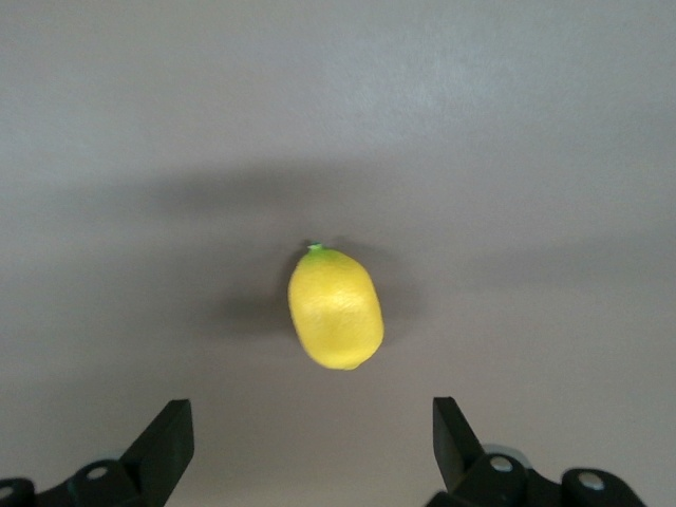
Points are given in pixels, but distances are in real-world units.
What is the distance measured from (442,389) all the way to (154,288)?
9.71 inches

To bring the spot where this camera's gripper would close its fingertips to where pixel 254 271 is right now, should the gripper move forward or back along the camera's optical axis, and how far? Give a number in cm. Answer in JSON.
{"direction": "forward", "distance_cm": 15.0}

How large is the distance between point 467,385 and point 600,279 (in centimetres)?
13.3

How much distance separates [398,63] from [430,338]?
0.205 meters

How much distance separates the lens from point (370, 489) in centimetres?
37.1

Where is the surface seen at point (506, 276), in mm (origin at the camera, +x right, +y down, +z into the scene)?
(127, 16, 313)

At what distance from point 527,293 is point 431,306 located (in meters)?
0.075

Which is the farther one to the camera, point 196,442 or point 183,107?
point 196,442

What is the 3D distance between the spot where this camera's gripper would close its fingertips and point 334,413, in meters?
0.200

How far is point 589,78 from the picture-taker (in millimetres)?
272

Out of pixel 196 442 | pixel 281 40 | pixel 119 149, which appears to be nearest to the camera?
pixel 281 40

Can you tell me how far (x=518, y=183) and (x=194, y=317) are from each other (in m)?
0.266

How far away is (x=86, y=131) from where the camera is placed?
0.286 meters

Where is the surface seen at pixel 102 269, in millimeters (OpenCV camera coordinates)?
(-184, 11, 314)

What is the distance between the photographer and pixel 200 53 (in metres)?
0.271

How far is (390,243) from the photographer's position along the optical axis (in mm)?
306

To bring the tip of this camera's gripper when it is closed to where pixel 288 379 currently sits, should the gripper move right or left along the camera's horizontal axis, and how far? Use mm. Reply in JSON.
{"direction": "left", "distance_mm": 32}

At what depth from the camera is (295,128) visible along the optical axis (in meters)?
0.284

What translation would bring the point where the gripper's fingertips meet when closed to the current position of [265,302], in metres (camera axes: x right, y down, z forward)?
(-0.048, -0.023, 0.157)

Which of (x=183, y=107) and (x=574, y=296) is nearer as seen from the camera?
(x=183, y=107)

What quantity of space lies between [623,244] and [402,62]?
21.2 cm

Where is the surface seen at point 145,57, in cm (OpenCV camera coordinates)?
(-13.1, -13.3, 27.2)

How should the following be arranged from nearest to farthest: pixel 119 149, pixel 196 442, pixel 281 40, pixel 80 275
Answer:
pixel 281 40, pixel 119 149, pixel 80 275, pixel 196 442

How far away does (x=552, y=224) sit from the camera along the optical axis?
30.1 centimetres

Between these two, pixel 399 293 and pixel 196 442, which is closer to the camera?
pixel 399 293

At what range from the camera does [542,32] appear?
0.869ft

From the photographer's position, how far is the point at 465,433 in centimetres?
12.1
